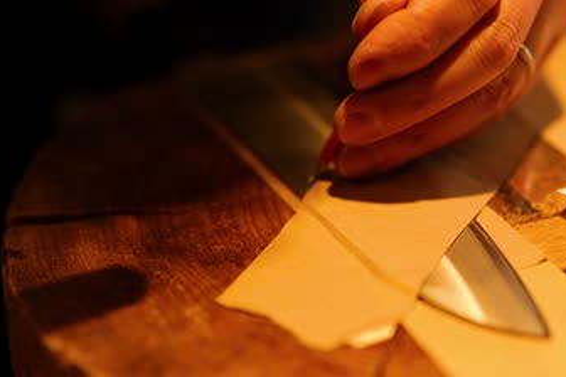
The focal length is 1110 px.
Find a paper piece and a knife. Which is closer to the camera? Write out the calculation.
Paper piece: pixel (373, 241), depth ≈ 41.1 cm
Knife: pixel (292, 155), depth ≈ 47.5 cm
Compare the depths: 41.1 < 47.5
Closer: paper piece
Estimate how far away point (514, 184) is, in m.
0.46
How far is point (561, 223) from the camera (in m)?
0.43
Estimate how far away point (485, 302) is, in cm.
38.7
